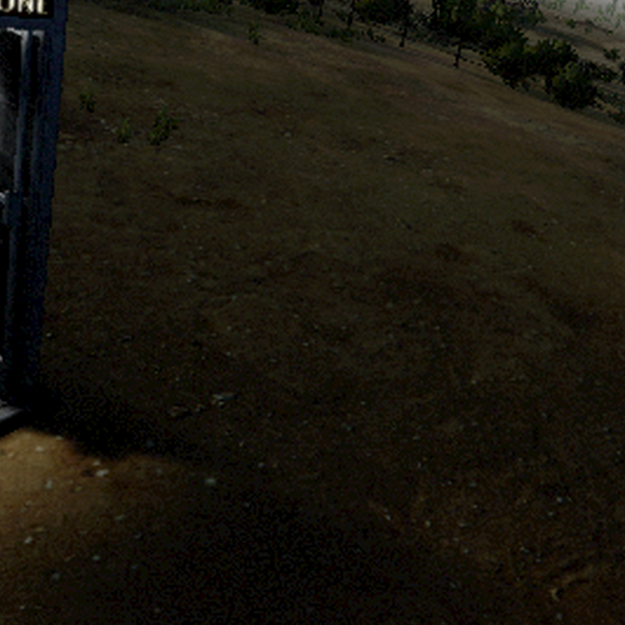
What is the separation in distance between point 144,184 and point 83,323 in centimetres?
333

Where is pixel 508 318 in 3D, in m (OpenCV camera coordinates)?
(2.07, 0.06, 7.74)

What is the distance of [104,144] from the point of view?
1021 cm

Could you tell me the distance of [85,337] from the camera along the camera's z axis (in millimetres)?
6194

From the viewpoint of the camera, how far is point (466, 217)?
10.5 meters

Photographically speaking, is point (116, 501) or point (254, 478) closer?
point (116, 501)

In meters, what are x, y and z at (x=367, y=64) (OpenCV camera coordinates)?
(1.64, -7.35, 21.79)

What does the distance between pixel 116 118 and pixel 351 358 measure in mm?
6535

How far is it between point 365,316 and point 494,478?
2362 millimetres

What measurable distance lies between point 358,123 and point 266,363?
9.21 meters

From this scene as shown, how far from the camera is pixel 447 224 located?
33.1ft

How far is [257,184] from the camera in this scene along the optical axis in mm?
10114

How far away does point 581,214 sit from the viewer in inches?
457

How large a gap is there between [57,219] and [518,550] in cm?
546

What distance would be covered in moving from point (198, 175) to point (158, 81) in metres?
4.99

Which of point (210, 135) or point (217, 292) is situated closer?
point (217, 292)

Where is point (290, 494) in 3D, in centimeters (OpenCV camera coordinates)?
(-9, 111, 497)

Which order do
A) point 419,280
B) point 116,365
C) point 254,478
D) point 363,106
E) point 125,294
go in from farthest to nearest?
point 363,106 → point 419,280 → point 125,294 → point 116,365 → point 254,478

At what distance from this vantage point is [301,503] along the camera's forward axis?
490cm

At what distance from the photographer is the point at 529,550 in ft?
15.5

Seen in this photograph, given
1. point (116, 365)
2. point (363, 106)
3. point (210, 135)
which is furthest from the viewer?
point (363, 106)

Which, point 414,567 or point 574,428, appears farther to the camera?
point 574,428

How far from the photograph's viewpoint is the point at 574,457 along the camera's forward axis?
5.72 m
